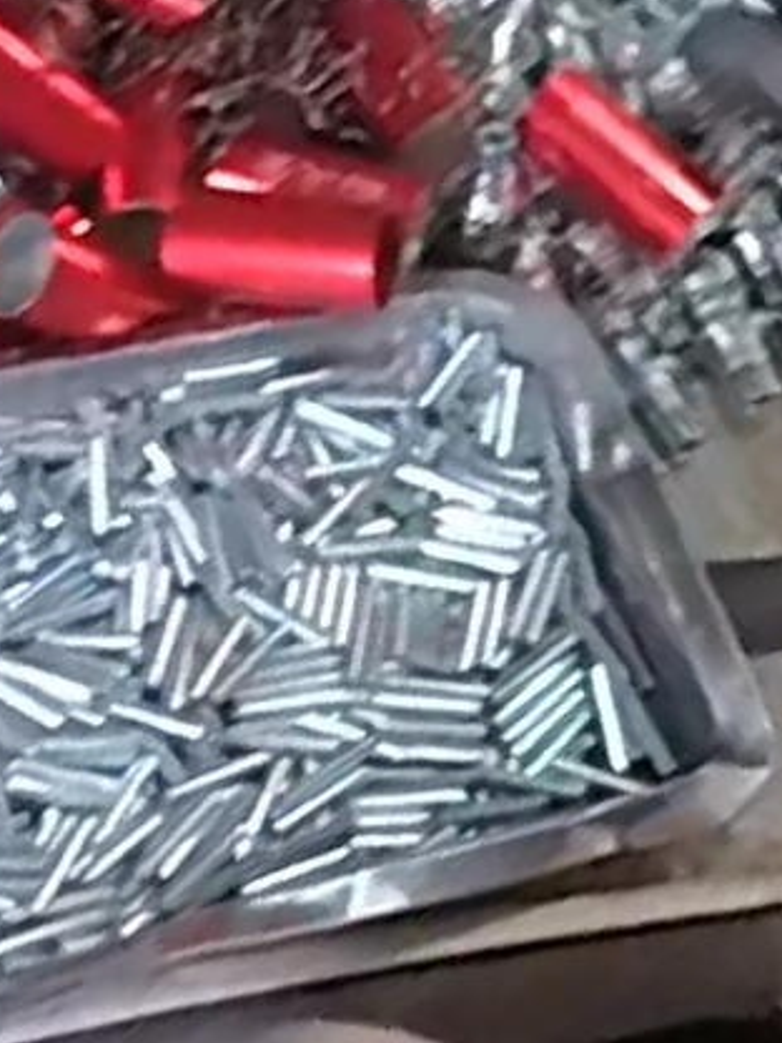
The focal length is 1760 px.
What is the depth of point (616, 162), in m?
0.501
